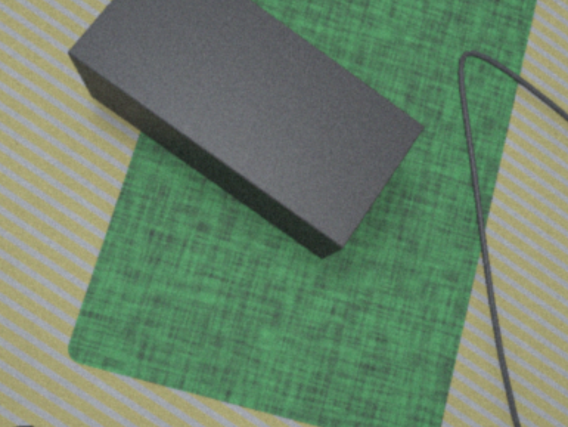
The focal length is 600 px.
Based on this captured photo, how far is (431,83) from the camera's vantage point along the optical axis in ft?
1.457

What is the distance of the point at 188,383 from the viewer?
1.274 ft

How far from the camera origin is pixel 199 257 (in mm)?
403

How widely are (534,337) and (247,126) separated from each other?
0.256 m

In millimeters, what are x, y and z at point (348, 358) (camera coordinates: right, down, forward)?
(44, 98, 403)

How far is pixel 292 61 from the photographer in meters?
0.358

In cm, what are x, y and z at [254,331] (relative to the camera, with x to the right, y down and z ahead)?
(-2.0, 7.9, 39.9)

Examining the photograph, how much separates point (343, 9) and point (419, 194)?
14.7 cm

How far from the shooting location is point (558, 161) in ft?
1.469

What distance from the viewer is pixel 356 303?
41.0 centimetres

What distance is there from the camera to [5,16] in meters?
0.417

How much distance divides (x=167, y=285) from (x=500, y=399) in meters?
0.244

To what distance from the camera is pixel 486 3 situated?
461mm
